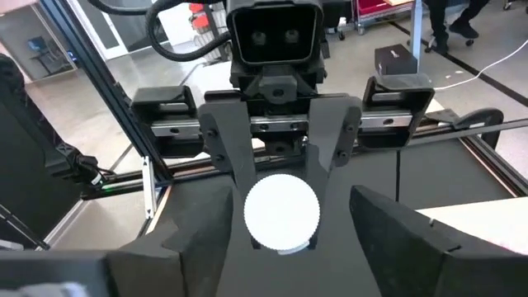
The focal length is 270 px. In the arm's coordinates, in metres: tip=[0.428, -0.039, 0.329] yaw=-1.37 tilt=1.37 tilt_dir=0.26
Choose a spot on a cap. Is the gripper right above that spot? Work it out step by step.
Cap: at (281, 212)
Where the gripper would land: (290, 195)
Offset right in the picture ≈ -0.004 m
Offset up in the picture ≈ -0.013 m
Picture right, in the arm's axes = (cos(yaw), sin(yaw)) = (cos(-1.37), sin(-1.37)) = (0.199, -0.980)
Picture up, in the arm's axes = (-sin(yaw), cos(yaw)) = (0.980, 0.199)
Move = offset right × picture right + offset up × picture up = -0.004 × (0.199, -0.980) + (-0.013) × (0.980, 0.199) = (-0.014, 0.001) m
Goal = tip + move = (0.428, -0.039) + (-0.014, 0.001) = (0.414, -0.038) m
Length of the move = √((-0.014)² + 0.001²) = 0.014 m
Lined up (within 0.02 m)? 0.014 < 0.02, so yes
